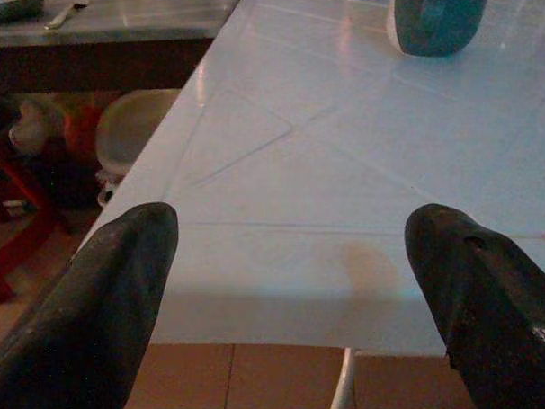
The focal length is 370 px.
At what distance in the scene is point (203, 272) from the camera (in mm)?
142

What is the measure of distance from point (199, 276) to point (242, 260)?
0.018m

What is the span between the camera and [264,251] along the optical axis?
0.490ft

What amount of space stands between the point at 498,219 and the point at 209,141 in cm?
15.4

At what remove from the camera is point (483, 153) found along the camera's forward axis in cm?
19.8

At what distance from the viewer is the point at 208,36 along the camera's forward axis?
49.7 centimetres

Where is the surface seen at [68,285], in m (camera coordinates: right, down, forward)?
(-0.035, 0.014, 0.062)

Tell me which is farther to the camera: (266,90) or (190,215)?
(266,90)

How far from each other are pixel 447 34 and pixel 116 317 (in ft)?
1.115

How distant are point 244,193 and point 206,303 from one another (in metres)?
0.060

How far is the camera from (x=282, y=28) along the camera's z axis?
0.390m

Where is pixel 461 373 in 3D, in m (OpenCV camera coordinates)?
(0.039, 0.035, 0.076)

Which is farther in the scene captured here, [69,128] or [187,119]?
[69,128]

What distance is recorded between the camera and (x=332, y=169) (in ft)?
0.626

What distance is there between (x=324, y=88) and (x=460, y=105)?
0.093m

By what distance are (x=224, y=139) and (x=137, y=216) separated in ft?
0.448

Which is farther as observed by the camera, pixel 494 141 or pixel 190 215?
pixel 494 141

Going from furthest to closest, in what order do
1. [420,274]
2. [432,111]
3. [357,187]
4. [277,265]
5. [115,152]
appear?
[115,152]
[432,111]
[357,187]
[277,265]
[420,274]

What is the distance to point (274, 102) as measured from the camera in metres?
0.252

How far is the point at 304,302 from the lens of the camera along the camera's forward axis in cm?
13.5

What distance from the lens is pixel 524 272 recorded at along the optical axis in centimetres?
6.7

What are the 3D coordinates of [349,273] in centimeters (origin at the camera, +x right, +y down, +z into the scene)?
(2.9, 2.7, 14.0)

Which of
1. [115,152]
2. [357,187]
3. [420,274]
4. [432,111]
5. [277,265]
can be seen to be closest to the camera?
[420,274]
